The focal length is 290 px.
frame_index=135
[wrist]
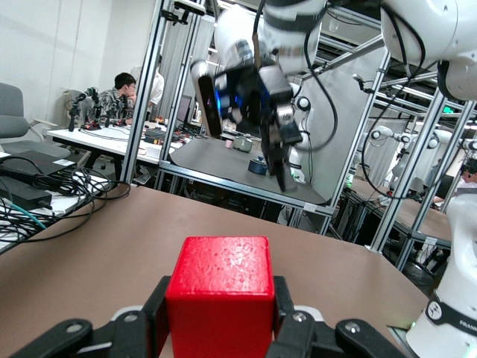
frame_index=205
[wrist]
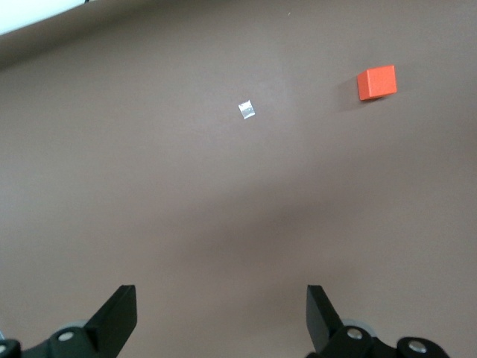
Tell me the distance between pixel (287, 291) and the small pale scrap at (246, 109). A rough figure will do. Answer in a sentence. The 3D distance between pixel (287, 291) and the small pale scrap at (246, 109) comes to 390mm.
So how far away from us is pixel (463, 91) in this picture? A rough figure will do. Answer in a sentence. The distance from the camera to pixel (463, 91) is 551mm.
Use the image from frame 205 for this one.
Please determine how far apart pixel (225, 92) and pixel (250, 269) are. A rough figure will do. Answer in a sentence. Pixel (225, 92) and pixel (250, 269) sit about 365mm from each other.
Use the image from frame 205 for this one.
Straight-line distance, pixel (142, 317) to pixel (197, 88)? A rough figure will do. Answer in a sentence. The 3D distance between pixel (142, 317) and pixel (197, 88) comes to 503mm.
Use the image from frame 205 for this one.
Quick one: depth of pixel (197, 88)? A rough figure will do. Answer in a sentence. Looking through the camera, pixel (197, 88) is about 558mm away.
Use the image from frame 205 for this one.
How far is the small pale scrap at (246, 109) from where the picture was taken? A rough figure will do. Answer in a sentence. The distance between the lens and the small pale scrap at (246, 109) is 562mm.
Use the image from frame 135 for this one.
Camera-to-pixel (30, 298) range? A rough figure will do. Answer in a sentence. The camera is separated from pixel (30, 298) by 508mm.
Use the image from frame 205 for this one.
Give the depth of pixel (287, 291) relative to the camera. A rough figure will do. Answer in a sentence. Seen from the camera, pixel (287, 291) lies at a depth of 618mm.
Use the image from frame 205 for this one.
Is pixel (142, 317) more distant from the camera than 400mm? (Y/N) Y
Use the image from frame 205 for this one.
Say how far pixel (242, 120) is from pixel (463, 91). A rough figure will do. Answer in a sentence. A string stretched from pixel (242, 120) to pixel (463, 91) would measure 428mm.
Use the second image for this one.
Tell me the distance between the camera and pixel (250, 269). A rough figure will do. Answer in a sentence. The distance between the lens and pixel (250, 269) is 611mm.
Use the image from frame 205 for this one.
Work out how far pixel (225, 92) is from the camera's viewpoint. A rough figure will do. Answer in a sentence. Looking through the camera, pixel (225, 92) is about 558mm away.
